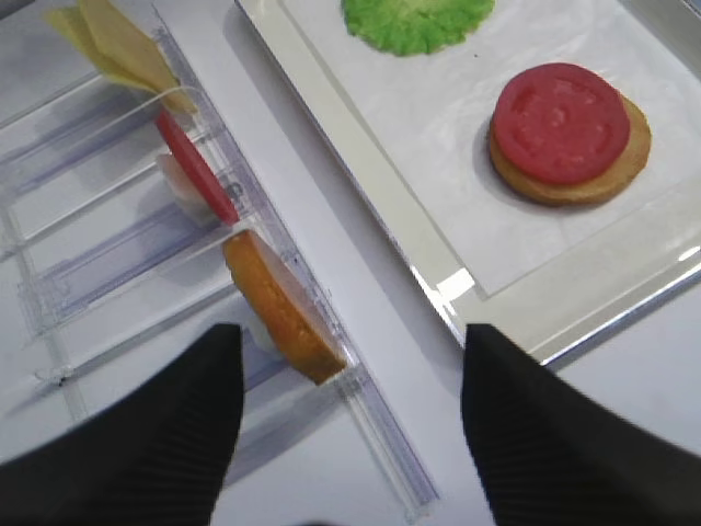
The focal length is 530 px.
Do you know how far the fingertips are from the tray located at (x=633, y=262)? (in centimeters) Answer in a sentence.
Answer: I estimate 27.2 cm.
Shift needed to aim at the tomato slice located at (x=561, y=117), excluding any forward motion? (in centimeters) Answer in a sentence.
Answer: The offset is 13.4 cm to the right and 1.6 cm up.
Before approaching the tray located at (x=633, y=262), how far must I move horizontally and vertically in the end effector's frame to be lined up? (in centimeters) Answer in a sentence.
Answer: The sideways and vertical offset from the gripper's axis to the tray located at (x=633, y=262) is 17.4 cm to the right and 6.5 cm down.
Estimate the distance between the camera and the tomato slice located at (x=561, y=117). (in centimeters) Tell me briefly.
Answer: Close to 34.3 cm.
